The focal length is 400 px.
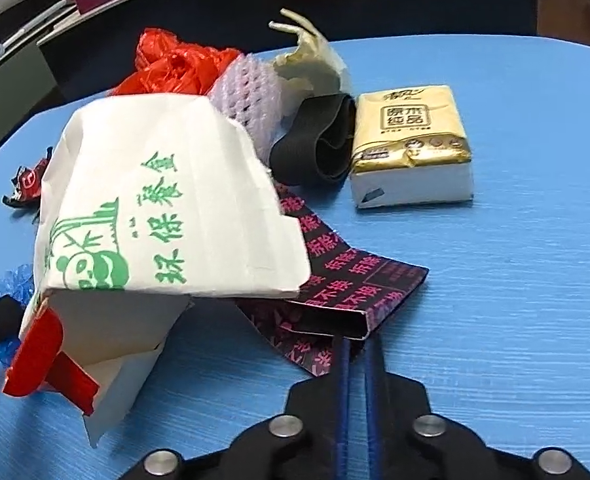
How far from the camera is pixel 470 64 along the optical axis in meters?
0.251

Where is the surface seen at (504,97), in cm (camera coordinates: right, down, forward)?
(12.8, -9.1, 21.5)

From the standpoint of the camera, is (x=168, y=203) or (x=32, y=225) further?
(x=32, y=225)

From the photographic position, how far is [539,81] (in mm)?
220

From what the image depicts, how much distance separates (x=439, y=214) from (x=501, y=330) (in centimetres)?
6.2

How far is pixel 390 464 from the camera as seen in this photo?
6.6cm

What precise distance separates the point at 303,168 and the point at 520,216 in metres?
0.099

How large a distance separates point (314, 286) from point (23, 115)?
59.56 inches

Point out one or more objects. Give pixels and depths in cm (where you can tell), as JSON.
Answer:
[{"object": "yellow tissue pack", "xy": [407, 143], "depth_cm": 16.3}, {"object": "red packet", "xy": [40, 353], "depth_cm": 9.3}, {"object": "flat black-and-pink packet", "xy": [349, 280], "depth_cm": 14.2}, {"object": "white foam net", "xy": [251, 96]}, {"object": "black band", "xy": [313, 143]}]

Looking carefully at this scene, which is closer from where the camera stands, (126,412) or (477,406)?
(477,406)

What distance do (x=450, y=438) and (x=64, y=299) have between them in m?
0.107

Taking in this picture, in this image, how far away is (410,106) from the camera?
184mm

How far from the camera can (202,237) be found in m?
0.122

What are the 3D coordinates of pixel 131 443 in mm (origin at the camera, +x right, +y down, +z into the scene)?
(-67, 78, 136)

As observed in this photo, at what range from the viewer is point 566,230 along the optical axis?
143 millimetres

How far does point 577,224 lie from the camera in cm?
14.3

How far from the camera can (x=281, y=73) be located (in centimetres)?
18.8

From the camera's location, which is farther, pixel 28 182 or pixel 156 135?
pixel 28 182
